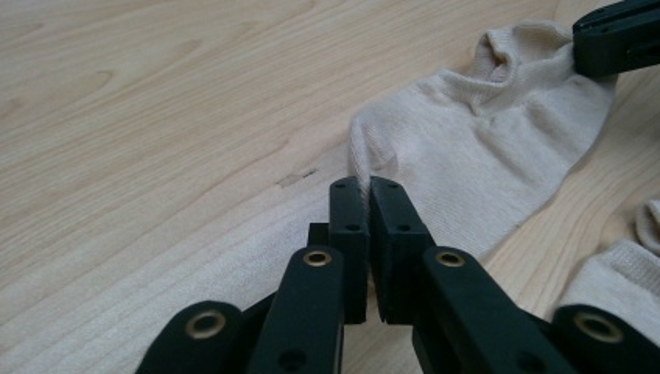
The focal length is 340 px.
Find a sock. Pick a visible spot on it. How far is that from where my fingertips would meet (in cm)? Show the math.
Where the fingertips would meet: pixel (358, 209), depth ≈ 11.4 cm
Sock: pixel (480, 136), depth ≈ 16.4 cm
Ahead = object depth - fingertip depth = 16.4 - 11.4 = 5.0 cm
Right of the fingertips ≈ 6.3 cm
Down from the fingertips ≈ -3.2 cm
Straight-line distance = √(ahead² + right² + down²) = √(5.0² + 6.3² + (-3.2)²) = 8.7 cm
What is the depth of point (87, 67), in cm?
18.0
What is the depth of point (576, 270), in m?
0.133
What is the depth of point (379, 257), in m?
0.085
